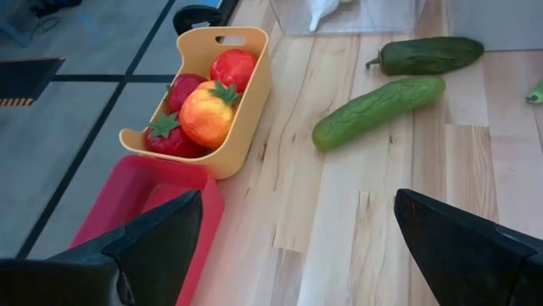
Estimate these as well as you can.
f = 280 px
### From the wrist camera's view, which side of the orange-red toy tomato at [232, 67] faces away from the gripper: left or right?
left

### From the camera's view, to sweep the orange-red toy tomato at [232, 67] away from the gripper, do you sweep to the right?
no

